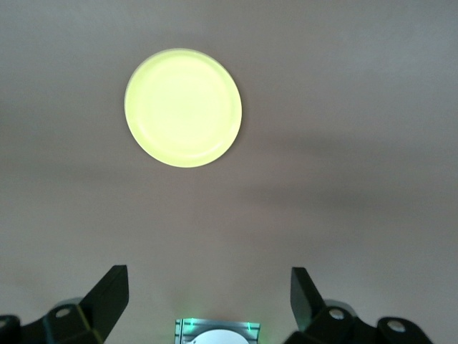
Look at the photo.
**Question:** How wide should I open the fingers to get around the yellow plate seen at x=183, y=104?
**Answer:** 188mm

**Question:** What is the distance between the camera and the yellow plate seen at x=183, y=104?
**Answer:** 452mm

